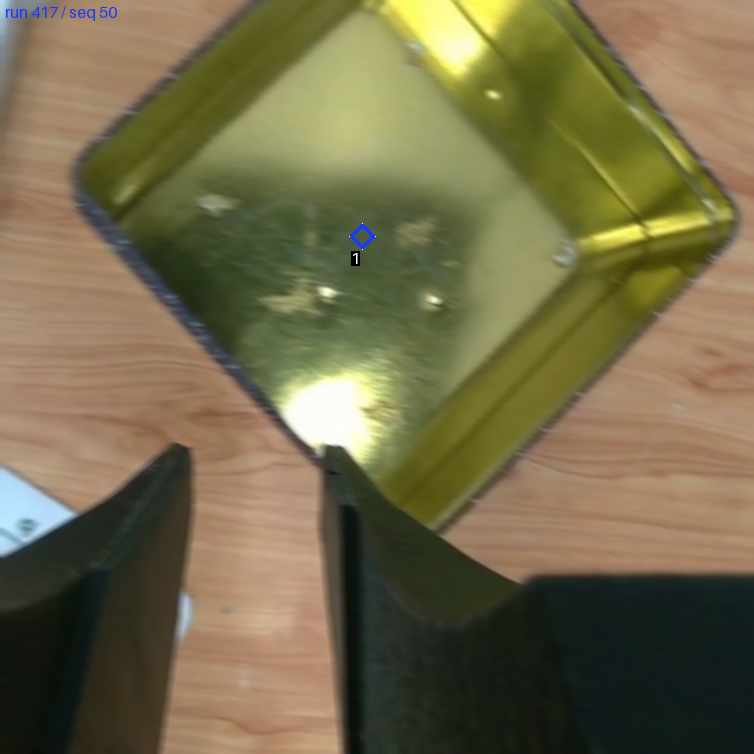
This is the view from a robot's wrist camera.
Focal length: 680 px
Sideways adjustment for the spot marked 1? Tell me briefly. Maybe 3.7 cm to the right.
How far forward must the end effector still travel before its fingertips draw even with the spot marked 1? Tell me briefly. Looks like 13.6 cm.
